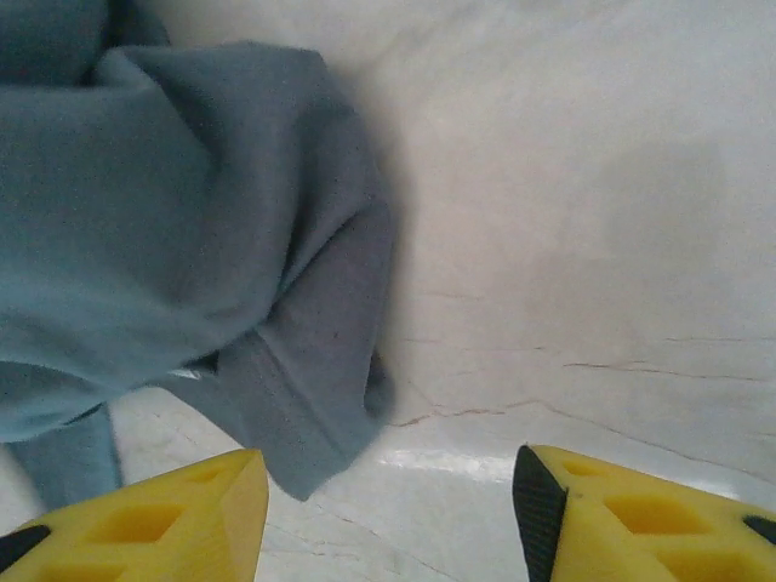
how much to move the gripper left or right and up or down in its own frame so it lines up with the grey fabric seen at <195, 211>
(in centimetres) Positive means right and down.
[-5.7, -3.2]
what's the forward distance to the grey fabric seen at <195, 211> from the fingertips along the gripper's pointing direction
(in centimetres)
6.8
